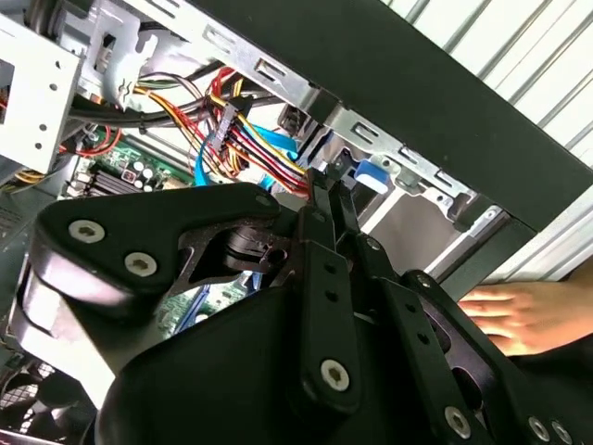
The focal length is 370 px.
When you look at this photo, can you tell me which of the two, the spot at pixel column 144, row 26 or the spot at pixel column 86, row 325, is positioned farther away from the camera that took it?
the spot at pixel column 144, row 26
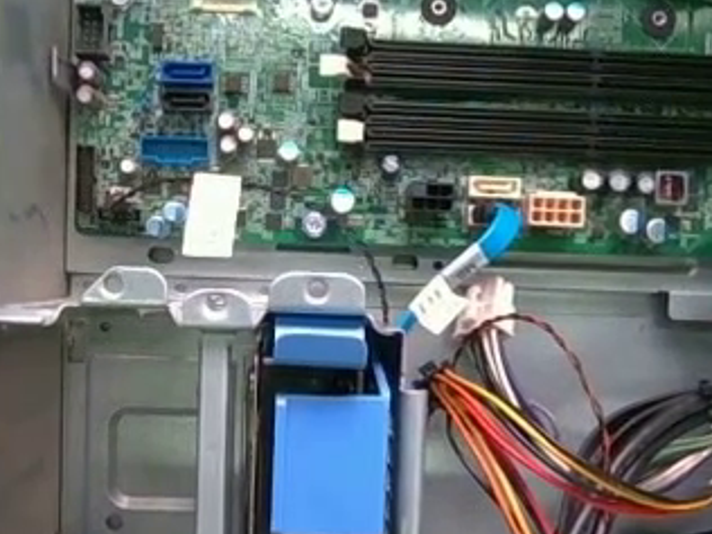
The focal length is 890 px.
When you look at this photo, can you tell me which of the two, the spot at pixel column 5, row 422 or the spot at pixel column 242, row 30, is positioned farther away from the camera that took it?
the spot at pixel column 242, row 30
